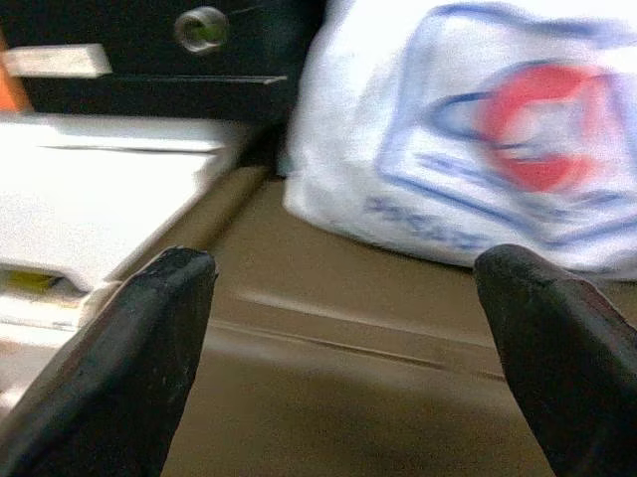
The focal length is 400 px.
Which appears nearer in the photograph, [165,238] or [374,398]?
[374,398]

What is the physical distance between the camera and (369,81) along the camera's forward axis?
0.24 meters

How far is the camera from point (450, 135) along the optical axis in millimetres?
224

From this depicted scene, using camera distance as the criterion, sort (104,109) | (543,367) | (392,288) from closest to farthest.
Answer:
1. (543,367)
2. (392,288)
3. (104,109)

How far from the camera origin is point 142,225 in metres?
0.34

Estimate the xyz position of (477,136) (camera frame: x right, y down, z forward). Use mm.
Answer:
(86, -53, 215)

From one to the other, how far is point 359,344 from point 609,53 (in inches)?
6.86

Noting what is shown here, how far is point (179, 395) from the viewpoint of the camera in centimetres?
7.8

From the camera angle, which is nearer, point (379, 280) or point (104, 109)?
point (379, 280)

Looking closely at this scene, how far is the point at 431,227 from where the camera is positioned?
24.1 cm

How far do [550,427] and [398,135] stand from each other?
190mm

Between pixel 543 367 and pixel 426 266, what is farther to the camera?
pixel 426 266

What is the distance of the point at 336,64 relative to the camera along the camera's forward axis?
254mm

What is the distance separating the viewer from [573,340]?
0.06 meters

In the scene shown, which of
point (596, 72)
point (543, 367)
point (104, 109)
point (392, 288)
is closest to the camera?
point (543, 367)

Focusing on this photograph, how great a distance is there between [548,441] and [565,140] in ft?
0.53

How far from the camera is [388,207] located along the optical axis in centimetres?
24.9

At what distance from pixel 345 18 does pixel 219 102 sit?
10.3 cm

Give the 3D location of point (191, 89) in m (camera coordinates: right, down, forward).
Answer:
(-0.089, -0.103, 0.284)

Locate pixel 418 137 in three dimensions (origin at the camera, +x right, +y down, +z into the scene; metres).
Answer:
(0.058, -0.057, 0.233)

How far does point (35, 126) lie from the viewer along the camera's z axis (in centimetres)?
34.1

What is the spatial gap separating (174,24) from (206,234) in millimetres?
138

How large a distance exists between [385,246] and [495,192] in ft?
0.26
